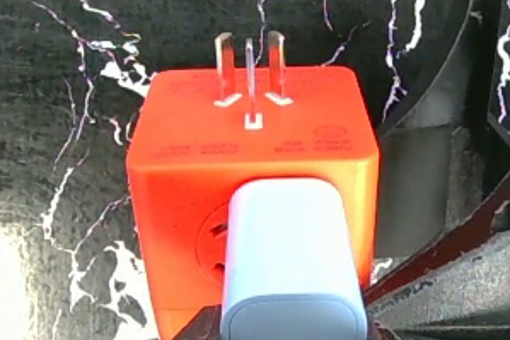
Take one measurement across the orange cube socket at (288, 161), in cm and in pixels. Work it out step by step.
Physical size ≈ 6.1 cm
Opposite edges: (133, 207), (374, 136)
Apparent size = √((374 - 133)² + (207 - 136)²) = 251 px
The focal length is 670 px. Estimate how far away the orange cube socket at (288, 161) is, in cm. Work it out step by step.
Distance = focal length · physical size / apparent size = 670 · 6.1 / 251 = 16.3 cm
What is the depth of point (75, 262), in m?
0.244
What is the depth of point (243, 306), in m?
0.120
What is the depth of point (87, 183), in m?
0.242
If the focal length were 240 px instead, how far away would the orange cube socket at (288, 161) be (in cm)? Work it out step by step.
Distance = focal length · physical size / apparent size = 240 · 6.1 / 251 = 5.8 cm
